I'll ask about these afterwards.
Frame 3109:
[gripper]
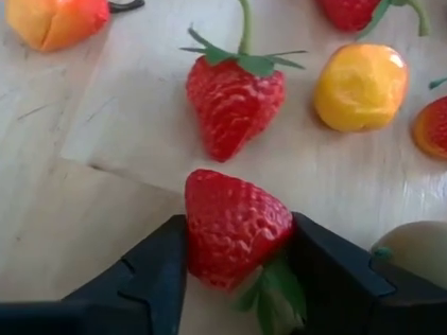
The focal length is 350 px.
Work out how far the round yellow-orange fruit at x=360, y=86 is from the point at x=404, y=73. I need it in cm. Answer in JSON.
{"answer_cm": 1.7}

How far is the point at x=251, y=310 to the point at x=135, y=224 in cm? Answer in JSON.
{"answer_cm": 4.6}

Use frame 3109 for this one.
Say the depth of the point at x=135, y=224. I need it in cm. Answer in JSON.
{"answer_cm": 10.9}

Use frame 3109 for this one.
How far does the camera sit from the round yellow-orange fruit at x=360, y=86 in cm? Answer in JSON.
{"answer_cm": 11.6}

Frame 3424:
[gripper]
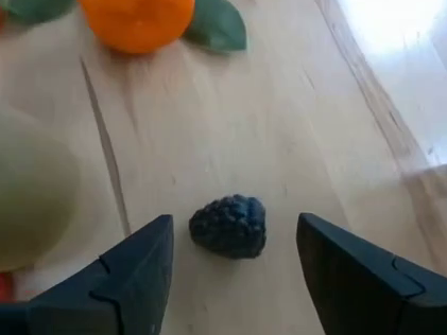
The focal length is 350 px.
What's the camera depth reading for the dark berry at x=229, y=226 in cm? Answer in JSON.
{"answer_cm": 11.8}

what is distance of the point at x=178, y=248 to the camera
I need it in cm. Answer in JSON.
{"answer_cm": 12.7}

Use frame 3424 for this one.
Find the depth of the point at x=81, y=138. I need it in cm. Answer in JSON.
{"answer_cm": 13.3}

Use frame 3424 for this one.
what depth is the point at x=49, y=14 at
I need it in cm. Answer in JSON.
{"answer_cm": 14.4}

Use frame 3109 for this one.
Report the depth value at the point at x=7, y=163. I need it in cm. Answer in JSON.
{"answer_cm": 10.5}

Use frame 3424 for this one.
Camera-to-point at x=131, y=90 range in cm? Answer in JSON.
{"answer_cm": 14.3}

